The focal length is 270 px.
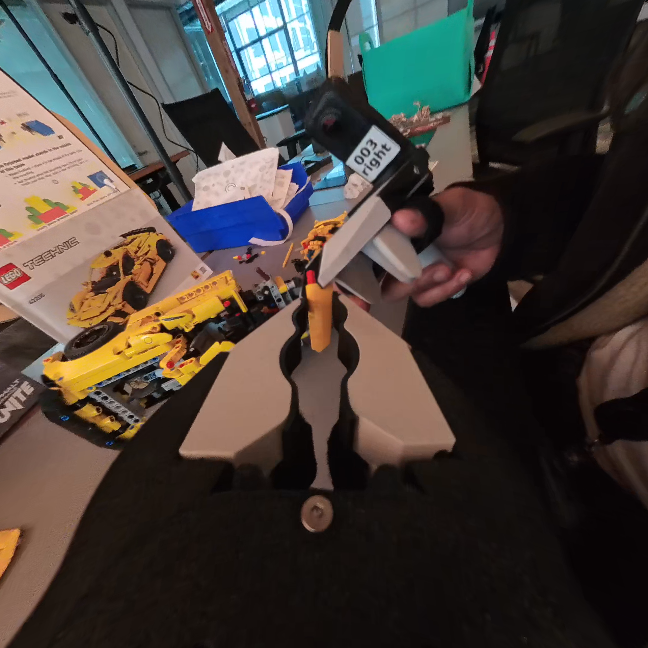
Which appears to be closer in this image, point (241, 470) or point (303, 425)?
point (241, 470)

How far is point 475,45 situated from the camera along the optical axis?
3046mm

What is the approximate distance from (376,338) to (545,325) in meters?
0.23

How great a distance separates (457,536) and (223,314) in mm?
249

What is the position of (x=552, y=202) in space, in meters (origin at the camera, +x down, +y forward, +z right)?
(-0.099, 0.222, 0.186)

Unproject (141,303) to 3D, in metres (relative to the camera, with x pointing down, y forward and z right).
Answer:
(-0.034, 0.461, -0.310)

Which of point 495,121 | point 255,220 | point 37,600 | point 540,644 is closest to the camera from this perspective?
point 540,644

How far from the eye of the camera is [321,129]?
0.727 ft

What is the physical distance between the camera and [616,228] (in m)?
0.19

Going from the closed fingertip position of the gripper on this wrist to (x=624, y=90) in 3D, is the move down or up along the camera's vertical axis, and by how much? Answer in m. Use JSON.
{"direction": "up", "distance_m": 0.128}

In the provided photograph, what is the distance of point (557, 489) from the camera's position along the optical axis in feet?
0.55

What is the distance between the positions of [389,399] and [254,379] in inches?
1.60

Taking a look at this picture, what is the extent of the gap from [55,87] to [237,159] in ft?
14.39

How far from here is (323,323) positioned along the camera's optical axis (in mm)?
144

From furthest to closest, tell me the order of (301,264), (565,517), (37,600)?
(301,264)
(37,600)
(565,517)

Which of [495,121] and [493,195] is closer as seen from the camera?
[493,195]

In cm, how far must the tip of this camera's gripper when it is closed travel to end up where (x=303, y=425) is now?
14.7

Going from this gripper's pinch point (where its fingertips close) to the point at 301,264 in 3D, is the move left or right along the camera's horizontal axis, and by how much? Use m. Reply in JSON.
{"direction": "left", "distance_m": 0.038}

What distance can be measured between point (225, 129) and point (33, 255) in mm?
1407

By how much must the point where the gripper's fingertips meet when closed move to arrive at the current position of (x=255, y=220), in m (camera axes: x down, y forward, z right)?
(-0.204, 0.422, -0.144)

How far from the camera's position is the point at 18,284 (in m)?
0.34

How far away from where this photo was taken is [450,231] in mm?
206

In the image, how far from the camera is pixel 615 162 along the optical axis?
0.603 feet

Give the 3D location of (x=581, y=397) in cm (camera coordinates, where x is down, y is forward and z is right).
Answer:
(6.4, 23.5, 22.2)

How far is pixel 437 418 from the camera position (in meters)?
0.07

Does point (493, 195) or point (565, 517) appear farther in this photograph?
point (493, 195)

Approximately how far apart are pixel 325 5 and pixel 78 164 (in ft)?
22.99
